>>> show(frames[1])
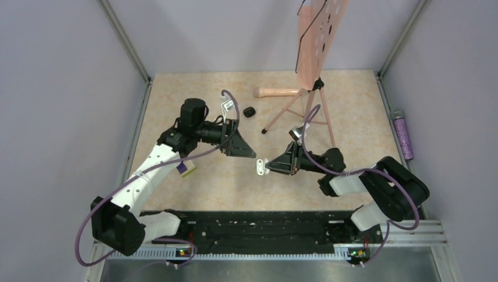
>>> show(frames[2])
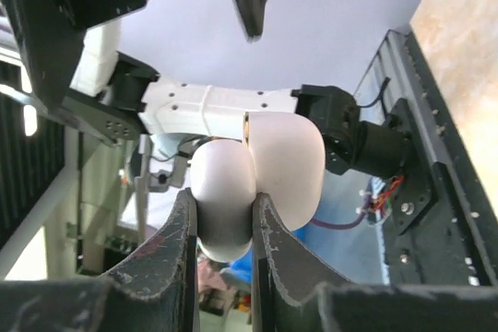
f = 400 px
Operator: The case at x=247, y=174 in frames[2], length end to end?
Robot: roughly 1.6 inches
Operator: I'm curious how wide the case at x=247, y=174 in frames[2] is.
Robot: roughly 0.7 inches
